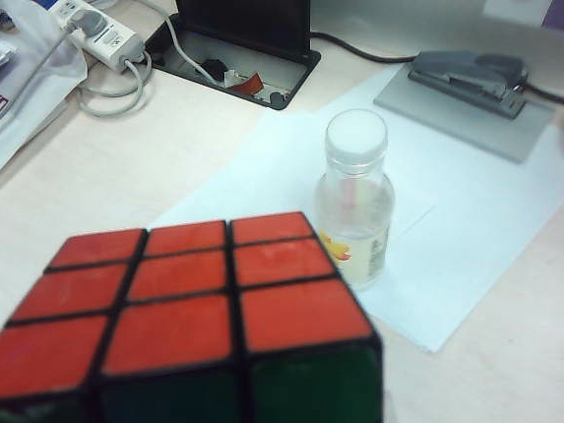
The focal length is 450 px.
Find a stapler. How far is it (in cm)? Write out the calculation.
Position in the image: (471, 70)
Opposite edges: (419, 53), (521, 91)
Span in pixels = sqrt((521 - 419)**2 + (91 - 53)**2) = 109 px
Real span ~ 12.5 cm
Depth = focal length * real span / span in pixels = 450 * 12.5 / 109 = 51.6 cm
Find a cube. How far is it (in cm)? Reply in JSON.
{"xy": [188, 305], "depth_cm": 7.8}
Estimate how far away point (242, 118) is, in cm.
58.5
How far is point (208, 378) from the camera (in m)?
0.063
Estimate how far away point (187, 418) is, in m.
0.065
